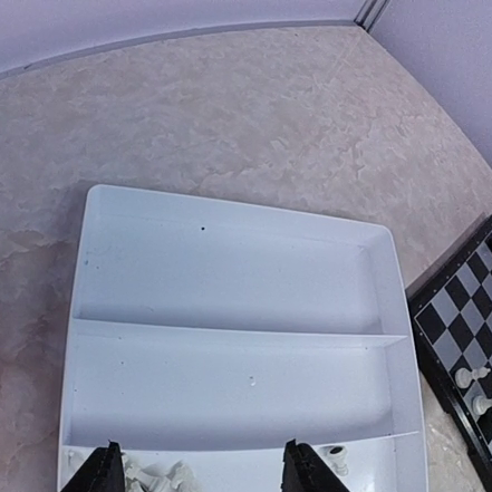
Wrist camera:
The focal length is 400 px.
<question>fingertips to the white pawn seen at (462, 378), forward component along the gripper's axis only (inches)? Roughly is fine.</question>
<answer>6</answer>
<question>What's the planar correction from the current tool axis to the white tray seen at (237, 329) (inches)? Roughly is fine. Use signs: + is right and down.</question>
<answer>(1, 3)</answer>
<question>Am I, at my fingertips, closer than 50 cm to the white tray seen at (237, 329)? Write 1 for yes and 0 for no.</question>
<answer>1</answer>
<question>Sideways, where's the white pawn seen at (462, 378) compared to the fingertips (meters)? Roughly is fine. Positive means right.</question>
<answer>0.25</answer>
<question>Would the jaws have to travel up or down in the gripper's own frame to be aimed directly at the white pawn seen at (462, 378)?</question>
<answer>down</answer>
